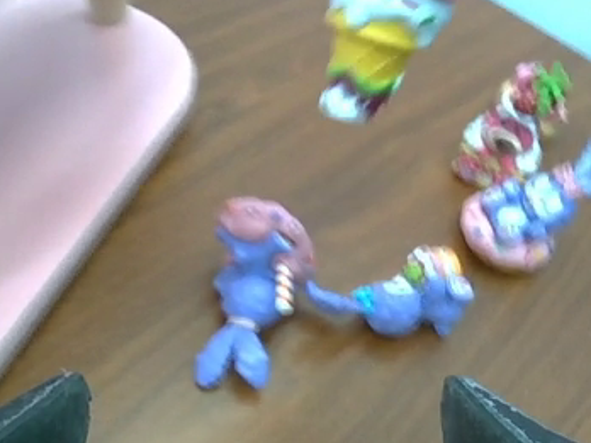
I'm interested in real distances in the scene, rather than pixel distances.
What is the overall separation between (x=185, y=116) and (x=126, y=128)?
0.176ft

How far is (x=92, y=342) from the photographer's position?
34.0 cm

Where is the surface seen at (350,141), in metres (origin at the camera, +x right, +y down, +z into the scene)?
(0.040, -0.057, 0.486)

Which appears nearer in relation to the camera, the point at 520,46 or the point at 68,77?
the point at 68,77

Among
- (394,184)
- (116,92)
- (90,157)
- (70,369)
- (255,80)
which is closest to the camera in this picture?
(70,369)

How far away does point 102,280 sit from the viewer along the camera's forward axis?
1.207 feet

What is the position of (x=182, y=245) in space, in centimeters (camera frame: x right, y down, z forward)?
(-6.7, 1.5, 39.5)

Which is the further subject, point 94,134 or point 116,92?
point 116,92

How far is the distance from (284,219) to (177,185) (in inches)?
4.60

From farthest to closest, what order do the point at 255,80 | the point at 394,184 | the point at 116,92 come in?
the point at 255,80 → the point at 394,184 → the point at 116,92

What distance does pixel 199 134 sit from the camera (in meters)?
0.465

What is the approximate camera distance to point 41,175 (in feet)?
1.232

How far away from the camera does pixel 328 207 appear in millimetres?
436

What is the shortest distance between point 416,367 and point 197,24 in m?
0.343

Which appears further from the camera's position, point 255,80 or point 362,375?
point 255,80

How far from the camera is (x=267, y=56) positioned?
1.780 feet

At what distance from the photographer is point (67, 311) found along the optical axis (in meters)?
0.351

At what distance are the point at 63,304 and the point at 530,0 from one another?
569 mm

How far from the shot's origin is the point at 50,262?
33.7cm

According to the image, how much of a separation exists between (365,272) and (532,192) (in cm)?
11.7

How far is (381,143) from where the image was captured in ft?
1.607

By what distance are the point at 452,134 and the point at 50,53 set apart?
0.292 meters

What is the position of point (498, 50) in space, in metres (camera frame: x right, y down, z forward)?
(0.183, -0.153, 0.611)
